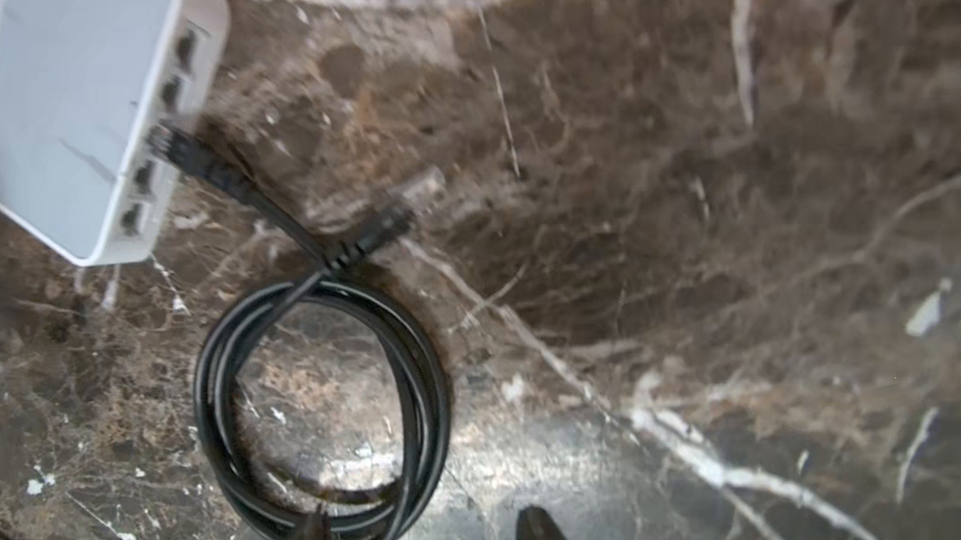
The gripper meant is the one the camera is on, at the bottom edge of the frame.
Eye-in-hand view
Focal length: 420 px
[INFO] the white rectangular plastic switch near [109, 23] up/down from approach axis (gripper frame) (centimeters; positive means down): -10.0
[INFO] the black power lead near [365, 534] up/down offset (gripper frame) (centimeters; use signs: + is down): 6.3
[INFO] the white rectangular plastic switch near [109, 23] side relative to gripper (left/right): left
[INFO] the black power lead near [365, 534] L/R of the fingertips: left
